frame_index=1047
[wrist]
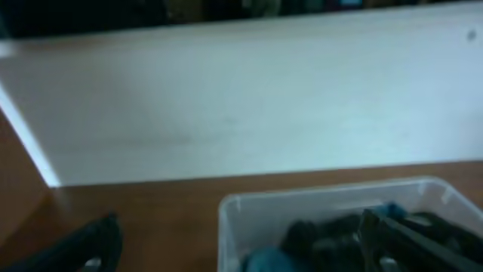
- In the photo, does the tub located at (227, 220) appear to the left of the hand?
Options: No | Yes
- Yes
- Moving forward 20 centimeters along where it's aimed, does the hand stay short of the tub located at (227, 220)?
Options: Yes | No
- Yes
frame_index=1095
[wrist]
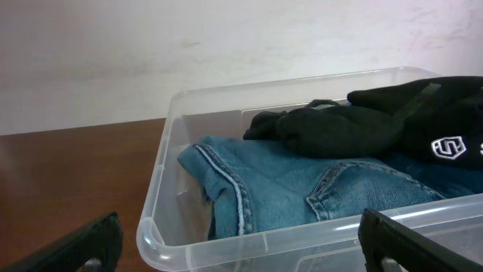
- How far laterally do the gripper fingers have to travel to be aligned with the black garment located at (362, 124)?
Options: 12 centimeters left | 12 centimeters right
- 12 centimeters right
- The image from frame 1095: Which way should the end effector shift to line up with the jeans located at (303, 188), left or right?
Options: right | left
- right
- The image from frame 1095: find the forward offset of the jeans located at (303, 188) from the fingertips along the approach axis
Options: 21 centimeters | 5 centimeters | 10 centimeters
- 10 centimeters
